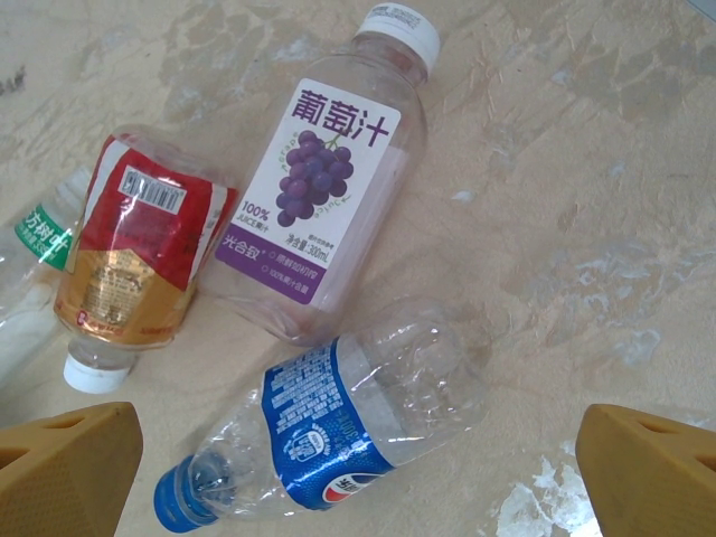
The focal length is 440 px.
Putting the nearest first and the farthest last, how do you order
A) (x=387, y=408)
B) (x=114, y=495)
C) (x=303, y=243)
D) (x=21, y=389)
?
1. (x=114, y=495)
2. (x=387, y=408)
3. (x=303, y=243)
4. (x=21, y=389)

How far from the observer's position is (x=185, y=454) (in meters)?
0.23

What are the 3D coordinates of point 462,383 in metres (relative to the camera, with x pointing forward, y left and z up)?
(0.163, -0.040, -0.043)

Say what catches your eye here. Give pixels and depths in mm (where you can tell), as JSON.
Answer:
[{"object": "grape-juice bottle", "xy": [330, 179], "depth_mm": 193}, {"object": "clear blue-labelled bottle", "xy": [336, 432]}, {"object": "red-labelled bottle", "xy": [134, 263], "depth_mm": 193}]

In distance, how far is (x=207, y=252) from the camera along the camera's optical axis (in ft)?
0.67

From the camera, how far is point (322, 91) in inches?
7.75

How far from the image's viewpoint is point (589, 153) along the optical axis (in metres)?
0.21

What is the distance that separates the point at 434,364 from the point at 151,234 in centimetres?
13.0

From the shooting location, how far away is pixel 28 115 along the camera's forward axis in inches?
11.68

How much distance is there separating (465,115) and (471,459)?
166 millimetres

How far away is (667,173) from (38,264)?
0.31 meters

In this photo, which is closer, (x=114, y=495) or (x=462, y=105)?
(x=114, y=495)

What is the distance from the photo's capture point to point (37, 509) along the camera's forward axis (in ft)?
0.22

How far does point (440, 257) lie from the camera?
0.22 m

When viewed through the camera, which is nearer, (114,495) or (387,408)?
(114,495)

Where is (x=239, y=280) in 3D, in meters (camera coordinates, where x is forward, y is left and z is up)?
(0.193, 0.050, -0.006)

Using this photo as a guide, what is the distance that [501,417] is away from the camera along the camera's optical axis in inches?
7.78

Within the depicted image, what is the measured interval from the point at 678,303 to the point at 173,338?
0.792 ft
